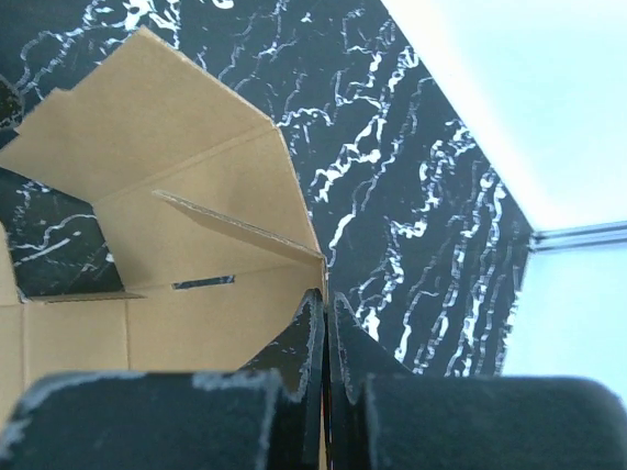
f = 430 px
The camera sees the spot at (455, 192) at a depth of 579 millimeters.
The camera is separated from the spot at (618, 310) by 606 millimeters.
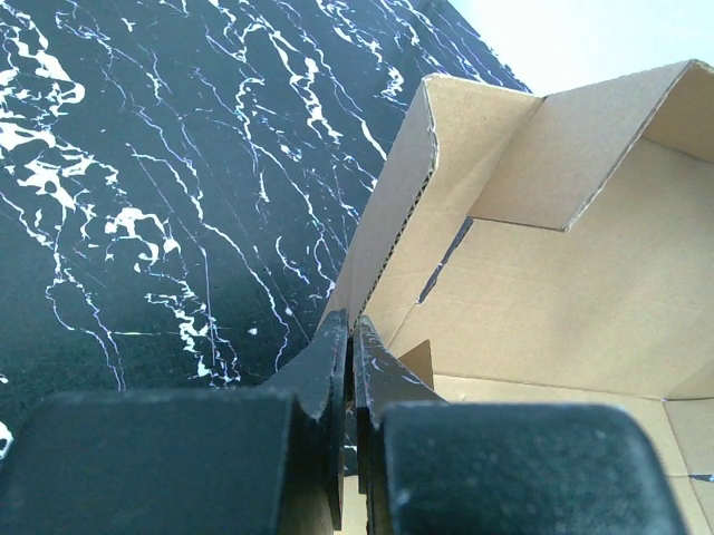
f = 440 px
The camera sees the spot at (317, 109) at a depth of 393 millimeters.
The camera is separated from the spot at (629, 324) by 271 millimeters.
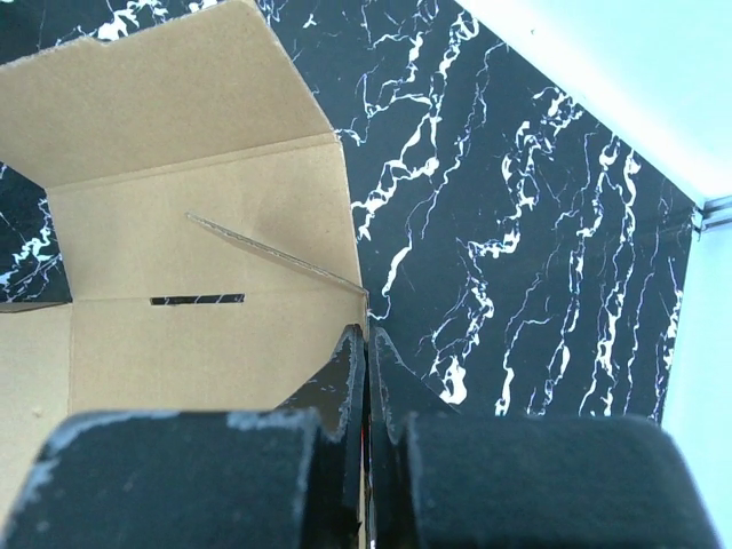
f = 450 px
The camera sees the spot at (445, 130) at a depth of 418 millimeters.
The camera is separated from the spot at (101, 466) by 31 millimeters.
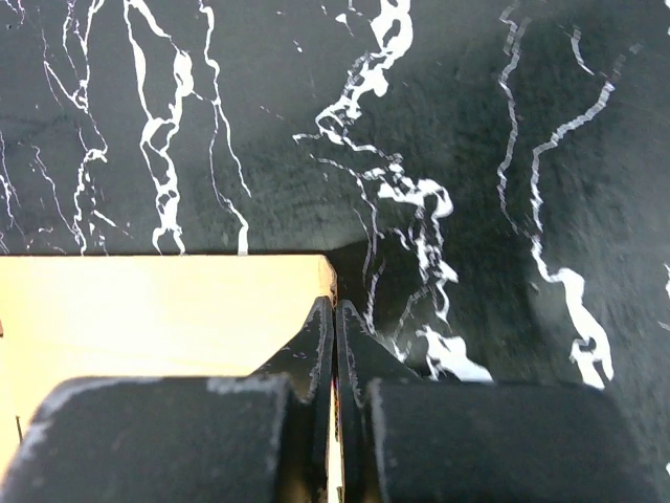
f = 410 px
The camera sees the spot at (20, 250) at a depth of 268 millimeters.
The camera is separated from the spot at (88, 391) by 33 millimeters.
